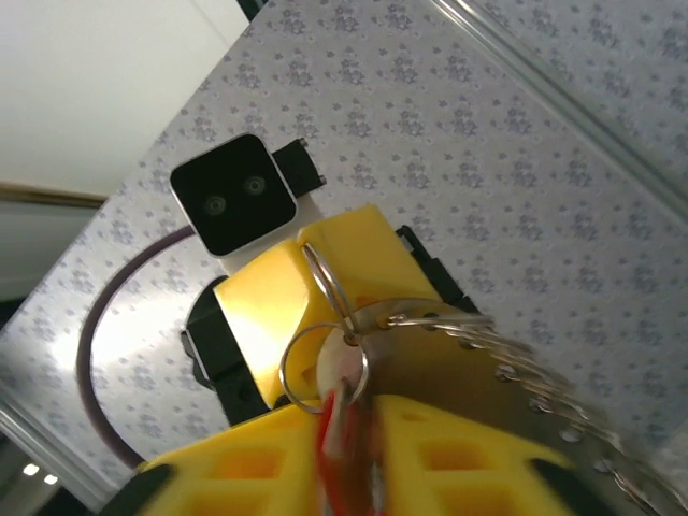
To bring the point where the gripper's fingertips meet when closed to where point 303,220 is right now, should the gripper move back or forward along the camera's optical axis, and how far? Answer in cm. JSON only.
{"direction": "forward", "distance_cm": 8.9}

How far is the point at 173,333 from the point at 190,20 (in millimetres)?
2097

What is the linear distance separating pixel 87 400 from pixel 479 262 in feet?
1.99

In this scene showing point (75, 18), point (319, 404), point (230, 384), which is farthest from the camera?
point (75, 18)

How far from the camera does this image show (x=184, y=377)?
0.73m

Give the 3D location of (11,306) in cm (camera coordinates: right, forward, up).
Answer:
(-207.4, 257.8, -30.1)

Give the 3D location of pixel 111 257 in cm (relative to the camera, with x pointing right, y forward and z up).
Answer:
(-41.2, 73.3, 0.2)

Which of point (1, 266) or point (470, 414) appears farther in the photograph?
point (1, 266)

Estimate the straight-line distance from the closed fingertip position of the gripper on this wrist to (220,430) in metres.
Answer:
0.73

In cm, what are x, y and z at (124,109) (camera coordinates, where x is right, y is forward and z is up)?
(-119.5, 224.6, 80.7)

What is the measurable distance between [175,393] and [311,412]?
74.6 cm

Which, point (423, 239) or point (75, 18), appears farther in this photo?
point (75, 18)

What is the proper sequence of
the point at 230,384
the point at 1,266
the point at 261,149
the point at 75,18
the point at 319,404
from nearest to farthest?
the point at 319,404
the point at 230,384
the point at 261,149
the point at 75,18
the point at 1,266

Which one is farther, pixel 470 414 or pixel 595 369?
pixel 595 369

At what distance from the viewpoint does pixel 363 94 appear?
2.277 feet

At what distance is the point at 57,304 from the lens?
29.25 inches

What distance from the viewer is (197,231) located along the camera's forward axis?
170 millimetres

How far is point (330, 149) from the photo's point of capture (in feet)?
2.30

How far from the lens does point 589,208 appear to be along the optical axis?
2.220 feet

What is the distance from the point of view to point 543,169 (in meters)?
0.68

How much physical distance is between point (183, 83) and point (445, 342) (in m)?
2.80

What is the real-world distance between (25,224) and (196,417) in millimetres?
2103

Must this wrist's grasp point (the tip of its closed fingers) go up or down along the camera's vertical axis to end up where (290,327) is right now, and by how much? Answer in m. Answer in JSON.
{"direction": "up", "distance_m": 0.021}

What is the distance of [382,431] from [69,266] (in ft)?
2.71

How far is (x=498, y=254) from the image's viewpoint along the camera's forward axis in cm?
69.1

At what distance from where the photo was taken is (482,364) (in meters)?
0.09

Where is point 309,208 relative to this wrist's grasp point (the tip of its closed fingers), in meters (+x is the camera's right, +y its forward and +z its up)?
(-0.017, 0.090, 0.057)
